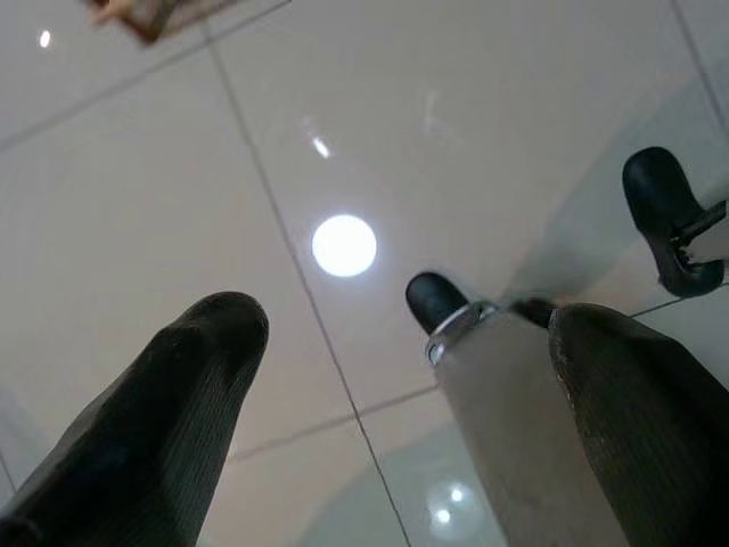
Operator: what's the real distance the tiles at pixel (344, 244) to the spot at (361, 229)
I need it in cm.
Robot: 3.2
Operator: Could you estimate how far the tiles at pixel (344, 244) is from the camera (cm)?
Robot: 65.8
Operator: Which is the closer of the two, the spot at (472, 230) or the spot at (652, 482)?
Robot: spot at (652, 482)
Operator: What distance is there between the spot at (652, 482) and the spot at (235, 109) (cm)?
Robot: 68.7
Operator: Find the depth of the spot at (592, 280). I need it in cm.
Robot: 63.1
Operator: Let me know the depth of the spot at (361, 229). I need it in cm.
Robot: 65.4
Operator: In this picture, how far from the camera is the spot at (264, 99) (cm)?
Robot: 65.1
